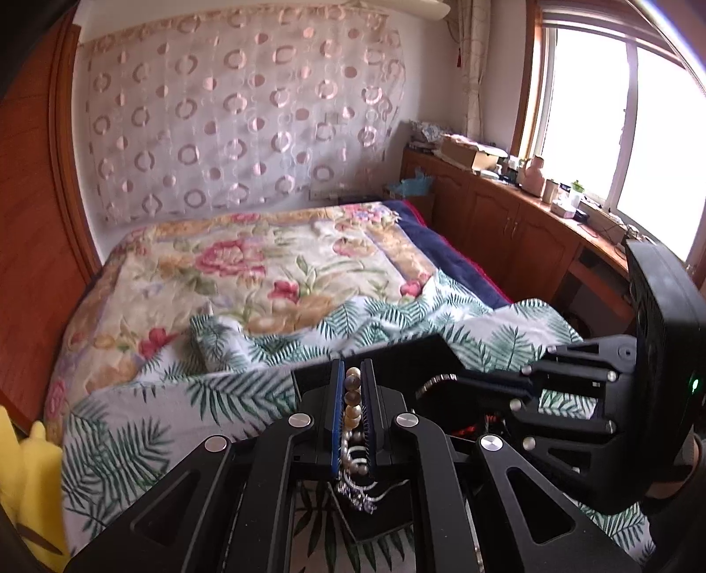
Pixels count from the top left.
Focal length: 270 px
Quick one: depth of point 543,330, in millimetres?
319 millimetres
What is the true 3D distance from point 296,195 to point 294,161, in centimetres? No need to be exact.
26 centimetres
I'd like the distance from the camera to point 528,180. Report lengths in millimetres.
1232 millimetres
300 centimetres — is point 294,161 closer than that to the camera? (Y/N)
Y
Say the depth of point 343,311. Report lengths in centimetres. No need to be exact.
66 centimetres
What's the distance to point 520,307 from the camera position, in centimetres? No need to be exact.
35 centimetres
